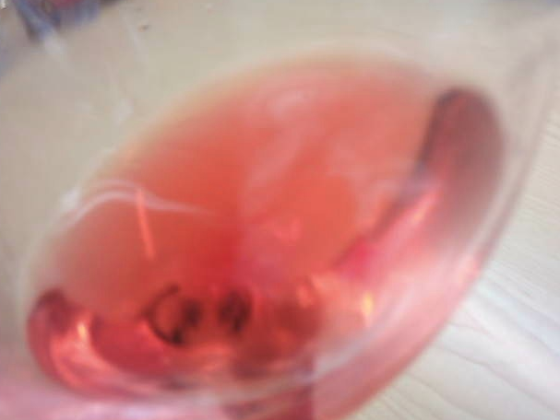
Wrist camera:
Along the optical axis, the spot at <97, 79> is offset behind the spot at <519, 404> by 324 mm.
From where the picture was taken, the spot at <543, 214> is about 235 mm away.
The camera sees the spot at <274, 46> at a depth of 438 mm.
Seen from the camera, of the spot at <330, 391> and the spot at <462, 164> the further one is the spot at <462, 164>.
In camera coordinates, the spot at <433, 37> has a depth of 376 mm.
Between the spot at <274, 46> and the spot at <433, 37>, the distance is 157 mm.
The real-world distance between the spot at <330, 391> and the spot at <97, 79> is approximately 458 mm.
